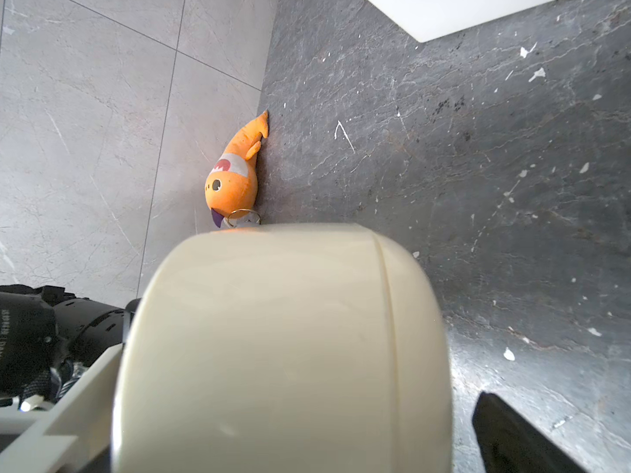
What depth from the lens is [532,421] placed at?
19.4cm

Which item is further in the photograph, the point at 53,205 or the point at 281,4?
the point at 281,4

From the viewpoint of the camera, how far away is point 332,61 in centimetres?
46.0

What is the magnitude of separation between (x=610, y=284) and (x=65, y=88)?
2.682ft

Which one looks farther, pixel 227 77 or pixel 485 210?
pixel 227 77

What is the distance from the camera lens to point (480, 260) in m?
0.236

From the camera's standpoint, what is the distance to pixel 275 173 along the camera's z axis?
0.583 metres

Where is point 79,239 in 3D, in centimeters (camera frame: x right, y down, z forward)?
(-48.2, 0.7, 64.2)

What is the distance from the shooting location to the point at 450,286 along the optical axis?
0.256m

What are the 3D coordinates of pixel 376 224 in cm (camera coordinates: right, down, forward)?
(7.2, -1.3, 34.2)

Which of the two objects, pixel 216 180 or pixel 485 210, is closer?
pixel 485 210

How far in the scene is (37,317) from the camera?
195 mm

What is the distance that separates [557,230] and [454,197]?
85 millimetres

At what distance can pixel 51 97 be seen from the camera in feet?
1.890

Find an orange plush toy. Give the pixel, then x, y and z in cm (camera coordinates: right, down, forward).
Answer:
[233, 175], at (-15.7, -10.9, 58.4)

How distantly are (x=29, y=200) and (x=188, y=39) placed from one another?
1.410 ft

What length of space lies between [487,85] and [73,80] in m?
0.706

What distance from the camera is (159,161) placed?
0.682 m
